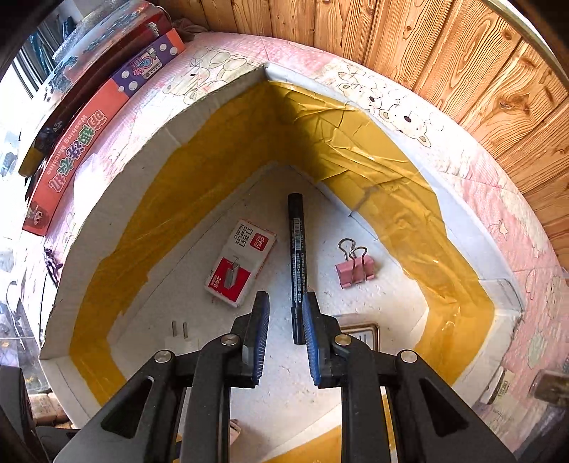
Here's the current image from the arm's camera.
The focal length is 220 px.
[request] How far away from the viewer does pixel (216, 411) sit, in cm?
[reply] 4.4 cm
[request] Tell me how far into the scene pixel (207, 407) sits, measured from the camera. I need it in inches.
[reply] 1.8 in
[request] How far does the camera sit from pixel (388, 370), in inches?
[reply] 2.4 in
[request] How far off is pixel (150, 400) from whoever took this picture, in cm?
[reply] 4.5 cm
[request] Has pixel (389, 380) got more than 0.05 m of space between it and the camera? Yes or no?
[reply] yes
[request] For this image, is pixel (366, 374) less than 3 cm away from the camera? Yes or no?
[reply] no
